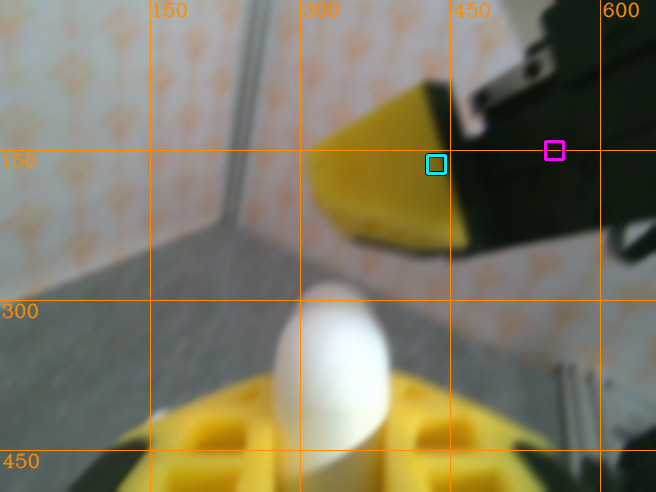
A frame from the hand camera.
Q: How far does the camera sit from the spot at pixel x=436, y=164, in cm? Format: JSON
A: {"estimate_cm": 13.1}
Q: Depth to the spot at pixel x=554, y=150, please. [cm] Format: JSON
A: {"estimate_cm": 12.7}
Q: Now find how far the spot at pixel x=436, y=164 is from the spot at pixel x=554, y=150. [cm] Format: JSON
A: {"estimate_cm": 3.7}
